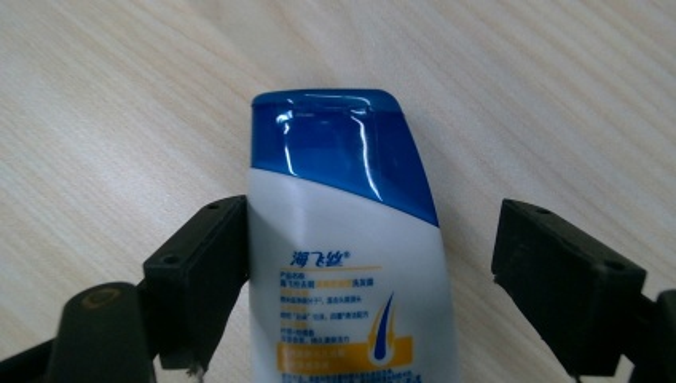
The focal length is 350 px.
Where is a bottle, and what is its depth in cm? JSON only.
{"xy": [351, 288], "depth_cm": 8.6}
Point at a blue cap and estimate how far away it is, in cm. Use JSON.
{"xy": [332, 139], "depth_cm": 8.8}
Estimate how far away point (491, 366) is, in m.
0.12
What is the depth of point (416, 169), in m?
0.09
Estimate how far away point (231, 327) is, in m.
0.12
